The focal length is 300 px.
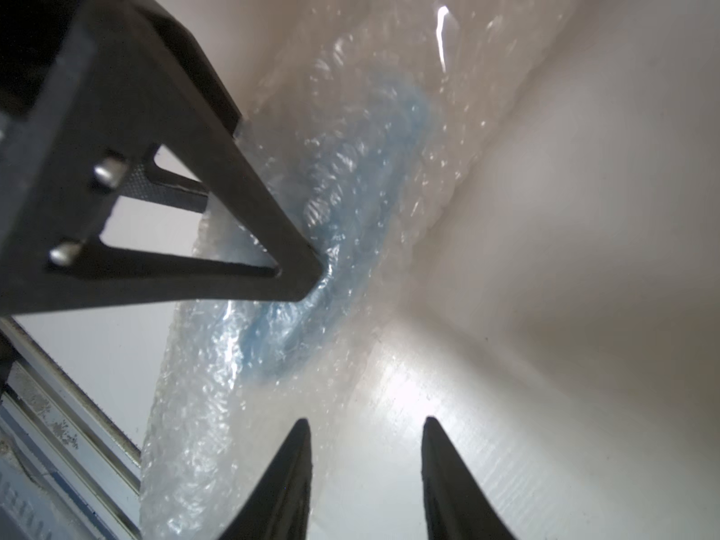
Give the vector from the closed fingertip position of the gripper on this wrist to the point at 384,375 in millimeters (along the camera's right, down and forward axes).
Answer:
(13, 2, 63)

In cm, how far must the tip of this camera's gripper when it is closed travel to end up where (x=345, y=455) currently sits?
8.5

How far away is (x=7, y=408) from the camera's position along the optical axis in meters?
0.245

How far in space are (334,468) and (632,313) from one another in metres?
0.160

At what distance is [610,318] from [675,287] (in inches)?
1.02

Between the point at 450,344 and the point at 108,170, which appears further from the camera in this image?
the point at 450,344

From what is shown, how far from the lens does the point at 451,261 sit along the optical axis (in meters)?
0.147

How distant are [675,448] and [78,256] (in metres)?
0.219

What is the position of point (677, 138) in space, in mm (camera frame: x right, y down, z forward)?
(129, -50, 122)

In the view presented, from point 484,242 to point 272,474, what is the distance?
0.121m

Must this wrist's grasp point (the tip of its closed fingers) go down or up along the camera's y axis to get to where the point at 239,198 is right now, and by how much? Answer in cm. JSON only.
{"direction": "up", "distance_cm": 6.7}

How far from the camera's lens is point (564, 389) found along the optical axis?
138mm

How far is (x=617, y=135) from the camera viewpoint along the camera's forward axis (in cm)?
12.7

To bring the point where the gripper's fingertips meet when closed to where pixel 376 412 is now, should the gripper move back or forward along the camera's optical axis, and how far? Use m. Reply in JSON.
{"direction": "forward", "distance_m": 0.065}

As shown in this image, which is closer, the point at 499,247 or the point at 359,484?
the point at 499,247

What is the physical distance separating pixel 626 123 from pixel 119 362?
0.311m

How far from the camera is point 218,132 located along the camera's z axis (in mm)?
69

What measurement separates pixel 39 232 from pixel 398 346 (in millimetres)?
135

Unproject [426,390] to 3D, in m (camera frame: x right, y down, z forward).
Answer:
(0.034, 0.057, 0.154)

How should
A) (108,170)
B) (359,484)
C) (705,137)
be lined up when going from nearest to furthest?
(108,170) → (705,137) → (359,484)

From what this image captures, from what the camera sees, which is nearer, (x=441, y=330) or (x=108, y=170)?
(x=108, y=170)

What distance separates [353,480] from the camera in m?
0.166

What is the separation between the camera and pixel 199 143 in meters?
0.067

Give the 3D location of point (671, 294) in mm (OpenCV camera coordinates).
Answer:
(129, 10, 126)

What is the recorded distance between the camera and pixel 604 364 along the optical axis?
0.437 feet

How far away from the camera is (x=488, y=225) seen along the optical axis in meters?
0.142

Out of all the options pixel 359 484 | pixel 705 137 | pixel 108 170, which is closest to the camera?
pixel 108 170
